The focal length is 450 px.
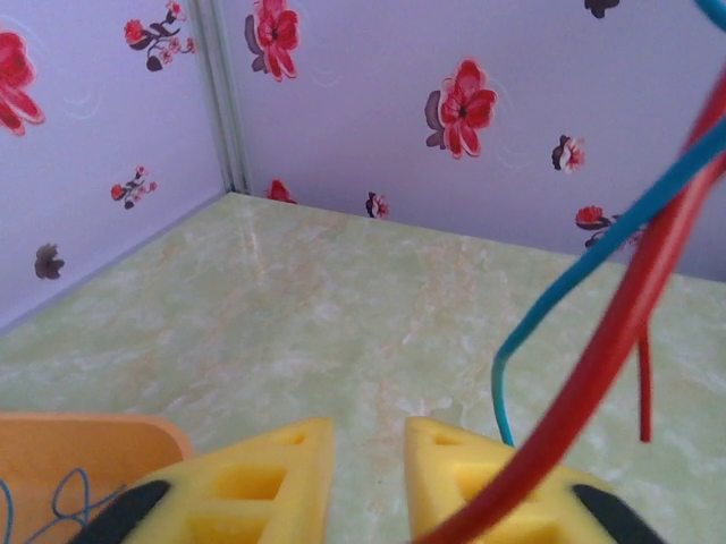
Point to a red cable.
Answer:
(618, 322)

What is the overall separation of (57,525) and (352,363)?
0.227m

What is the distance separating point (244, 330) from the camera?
1.402 ft

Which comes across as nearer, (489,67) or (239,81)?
(489,67)

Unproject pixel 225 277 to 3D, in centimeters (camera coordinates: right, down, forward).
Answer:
(-15.5, 0.6, 50.1)

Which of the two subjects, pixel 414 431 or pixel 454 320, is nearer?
pixel 414 431

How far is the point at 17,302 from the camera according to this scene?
472 mm

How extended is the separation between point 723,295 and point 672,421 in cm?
20.2

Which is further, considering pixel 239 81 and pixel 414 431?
pixel 239 81

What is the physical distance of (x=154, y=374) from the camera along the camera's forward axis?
382 mm

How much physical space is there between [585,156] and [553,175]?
42 mm

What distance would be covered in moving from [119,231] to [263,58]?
30.8 centimetres

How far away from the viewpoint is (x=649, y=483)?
0.957ft

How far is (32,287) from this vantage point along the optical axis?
48.3 centimetres

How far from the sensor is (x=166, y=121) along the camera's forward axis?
1.978 feet

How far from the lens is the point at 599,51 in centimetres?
46.9

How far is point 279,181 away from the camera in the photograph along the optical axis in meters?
0.728

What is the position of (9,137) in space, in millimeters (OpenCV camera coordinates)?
(-350, -133, 437)
